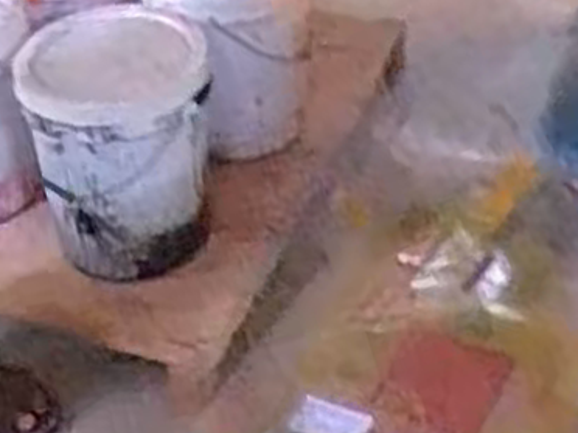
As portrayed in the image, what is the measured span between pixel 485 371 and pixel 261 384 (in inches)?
12.70

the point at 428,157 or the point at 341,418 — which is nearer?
the point at 341,418

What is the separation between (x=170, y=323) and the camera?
1.88 m

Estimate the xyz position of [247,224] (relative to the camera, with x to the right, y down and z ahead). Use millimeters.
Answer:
(-66, 12, 1925)

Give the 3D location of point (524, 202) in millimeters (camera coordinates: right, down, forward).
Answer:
(378, -25, 2047)

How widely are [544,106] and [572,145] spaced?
0.08 meters

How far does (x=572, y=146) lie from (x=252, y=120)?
0.53 m

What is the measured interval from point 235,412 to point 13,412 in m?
0.35

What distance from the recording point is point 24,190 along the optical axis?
196.7 cm

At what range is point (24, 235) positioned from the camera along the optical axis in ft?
6.42

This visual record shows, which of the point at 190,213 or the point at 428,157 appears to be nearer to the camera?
the point at 190,213

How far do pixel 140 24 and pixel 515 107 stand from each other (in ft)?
2.13

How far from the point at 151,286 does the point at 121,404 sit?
0.621 ft

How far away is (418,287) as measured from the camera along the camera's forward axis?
6.263 ft

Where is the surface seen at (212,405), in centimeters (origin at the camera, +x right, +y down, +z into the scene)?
(-11.2, 27.1, 175.6)

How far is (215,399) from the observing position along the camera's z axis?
1781 millimetres

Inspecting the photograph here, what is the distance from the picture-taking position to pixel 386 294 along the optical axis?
191.3cm

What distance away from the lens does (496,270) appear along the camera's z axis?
6.548ft

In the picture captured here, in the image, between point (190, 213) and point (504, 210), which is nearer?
point (190, 213)

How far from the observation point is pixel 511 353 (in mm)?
1841

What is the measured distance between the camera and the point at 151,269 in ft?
6.26

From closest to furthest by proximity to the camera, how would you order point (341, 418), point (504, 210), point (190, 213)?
point (341, 418)
point (190, 213)
point (504, 210)

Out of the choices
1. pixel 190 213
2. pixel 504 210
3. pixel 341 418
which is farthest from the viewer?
pixel 504 210
